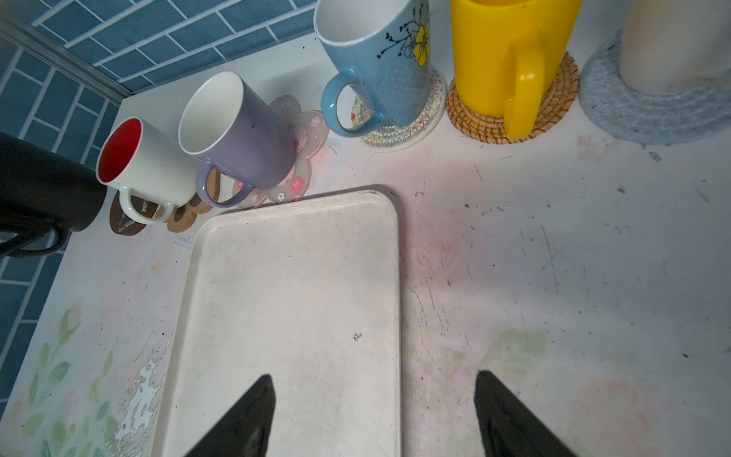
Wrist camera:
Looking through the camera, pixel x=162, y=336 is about 0.330 m away.
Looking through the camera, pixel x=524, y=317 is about 0.193 m away.
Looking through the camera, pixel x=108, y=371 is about 0.350 m away.
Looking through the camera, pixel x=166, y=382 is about 0.292 m away.
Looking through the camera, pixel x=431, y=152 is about 0.256 m away.
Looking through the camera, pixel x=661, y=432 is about 0.153 m away.
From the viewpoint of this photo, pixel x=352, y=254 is 0.256 m away.
